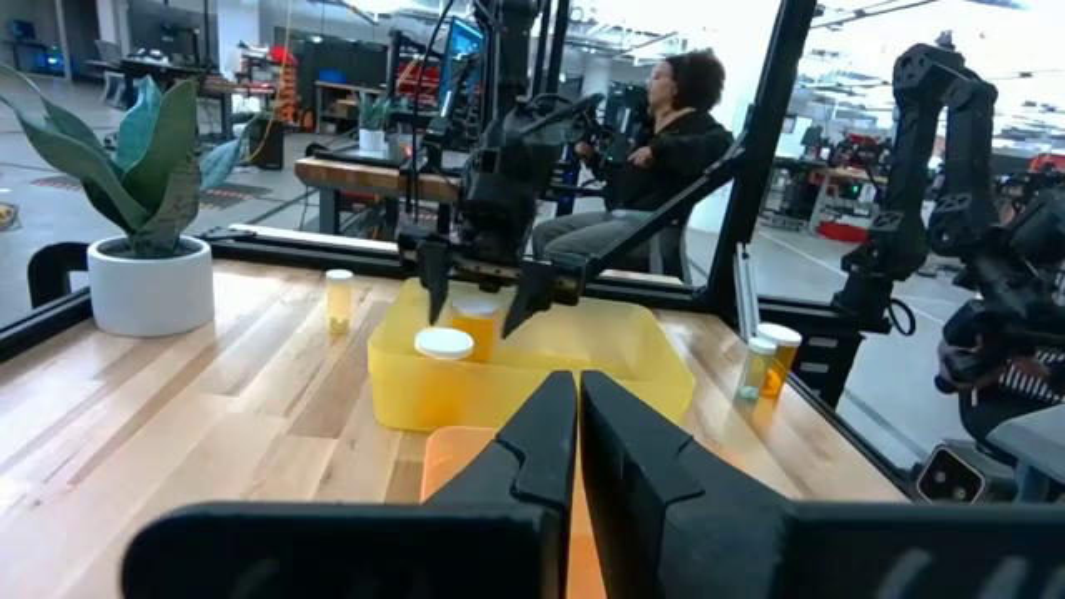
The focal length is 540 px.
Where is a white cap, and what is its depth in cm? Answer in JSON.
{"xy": [445, 343], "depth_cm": 42.2}
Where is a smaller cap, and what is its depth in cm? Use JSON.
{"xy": [762, 346], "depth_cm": 55.2}
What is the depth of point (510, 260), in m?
0.514
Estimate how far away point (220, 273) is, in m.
0.682
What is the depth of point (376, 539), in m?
0.034
